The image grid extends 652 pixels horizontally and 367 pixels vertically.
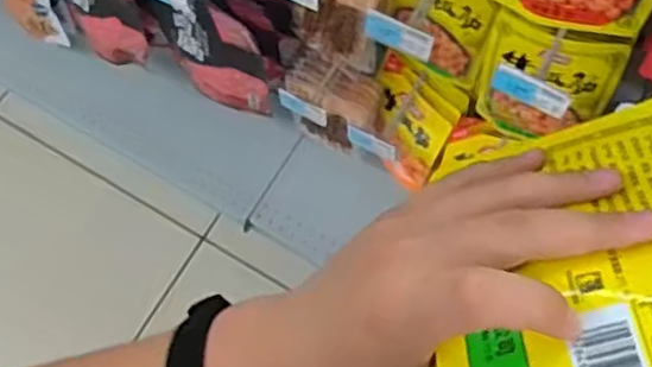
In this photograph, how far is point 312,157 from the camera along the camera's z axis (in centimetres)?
149.3

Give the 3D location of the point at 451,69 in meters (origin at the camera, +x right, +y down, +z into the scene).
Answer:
(0.186, -0.172, 1.084)

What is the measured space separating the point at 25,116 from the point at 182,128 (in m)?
0.462

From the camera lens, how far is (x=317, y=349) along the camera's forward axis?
30.0 cm

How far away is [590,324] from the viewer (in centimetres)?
26.0

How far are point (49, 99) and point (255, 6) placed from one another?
2.568 feet

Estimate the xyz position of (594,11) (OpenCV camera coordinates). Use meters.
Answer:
(0.292, -0.189, 0.788)

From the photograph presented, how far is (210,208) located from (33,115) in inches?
19.73

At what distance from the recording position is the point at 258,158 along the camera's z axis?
1505 mm

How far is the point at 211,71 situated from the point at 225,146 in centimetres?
27.5

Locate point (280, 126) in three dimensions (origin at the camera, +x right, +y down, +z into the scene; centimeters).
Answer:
(-9.1, -11.6, 145.3)

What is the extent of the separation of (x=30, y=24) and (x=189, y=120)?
0.394 metres

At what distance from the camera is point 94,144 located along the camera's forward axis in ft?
5.497

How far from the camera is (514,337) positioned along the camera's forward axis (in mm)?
269

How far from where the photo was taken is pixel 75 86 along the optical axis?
1.656 meters

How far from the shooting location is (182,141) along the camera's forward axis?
1.541m

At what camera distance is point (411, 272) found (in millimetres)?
279

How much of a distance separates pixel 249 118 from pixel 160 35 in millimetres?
244

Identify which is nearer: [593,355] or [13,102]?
[593,355]
